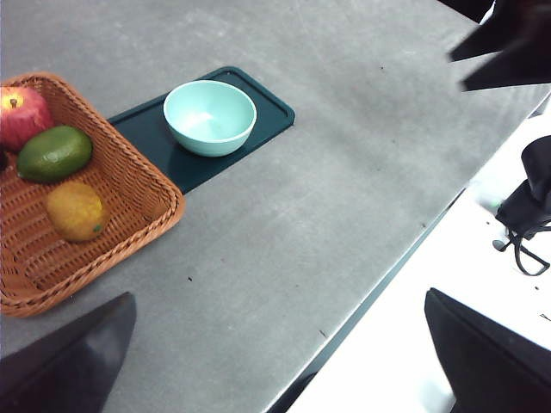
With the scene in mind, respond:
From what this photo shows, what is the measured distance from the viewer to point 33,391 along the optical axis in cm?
7.9

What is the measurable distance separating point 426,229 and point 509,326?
15.1cm

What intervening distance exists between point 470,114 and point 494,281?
0.347m

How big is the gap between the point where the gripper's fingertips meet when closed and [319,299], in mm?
338

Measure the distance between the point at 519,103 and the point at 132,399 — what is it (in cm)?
81.3

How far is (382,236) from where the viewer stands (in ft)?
1.701

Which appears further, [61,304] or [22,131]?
[22,131]

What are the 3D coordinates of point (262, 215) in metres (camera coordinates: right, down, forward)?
(-0.026, 0.011, 0.506)

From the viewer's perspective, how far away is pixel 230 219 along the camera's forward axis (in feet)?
1.616

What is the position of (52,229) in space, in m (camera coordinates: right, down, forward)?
(-0.253, 0.025, 0.432)

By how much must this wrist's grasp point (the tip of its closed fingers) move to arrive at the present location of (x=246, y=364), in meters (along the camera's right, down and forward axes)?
(-0.036, 0.129, 0.272)

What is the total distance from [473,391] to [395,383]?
0.354m

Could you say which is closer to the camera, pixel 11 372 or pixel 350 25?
pixel 11 372

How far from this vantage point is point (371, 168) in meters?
0.591

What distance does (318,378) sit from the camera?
403 millimetres

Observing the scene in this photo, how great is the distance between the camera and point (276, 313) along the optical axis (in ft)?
1.415

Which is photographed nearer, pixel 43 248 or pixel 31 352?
pixel 31 352

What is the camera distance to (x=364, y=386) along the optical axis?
0.406 m

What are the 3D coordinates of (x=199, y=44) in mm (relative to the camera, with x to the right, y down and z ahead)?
(-147, -290, 699)

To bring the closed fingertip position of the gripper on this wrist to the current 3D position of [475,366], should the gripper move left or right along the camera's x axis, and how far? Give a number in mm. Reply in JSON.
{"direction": "right", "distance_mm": 45}

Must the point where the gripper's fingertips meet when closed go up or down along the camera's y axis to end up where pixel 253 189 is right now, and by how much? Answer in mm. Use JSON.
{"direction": "up", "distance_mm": 53}

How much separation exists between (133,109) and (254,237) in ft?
0.889

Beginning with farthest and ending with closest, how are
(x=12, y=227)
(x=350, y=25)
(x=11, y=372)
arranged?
(x=350, y=25), (x=12, y=227), (x=11, y=372)

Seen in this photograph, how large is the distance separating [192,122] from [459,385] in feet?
1.713

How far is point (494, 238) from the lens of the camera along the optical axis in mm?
546

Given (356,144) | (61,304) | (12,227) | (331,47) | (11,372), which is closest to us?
(11,372)

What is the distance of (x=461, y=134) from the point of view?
2.215 feet
